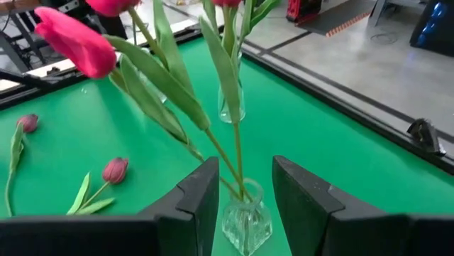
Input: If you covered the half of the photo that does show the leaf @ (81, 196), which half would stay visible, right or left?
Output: right
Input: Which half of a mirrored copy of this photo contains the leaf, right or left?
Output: right
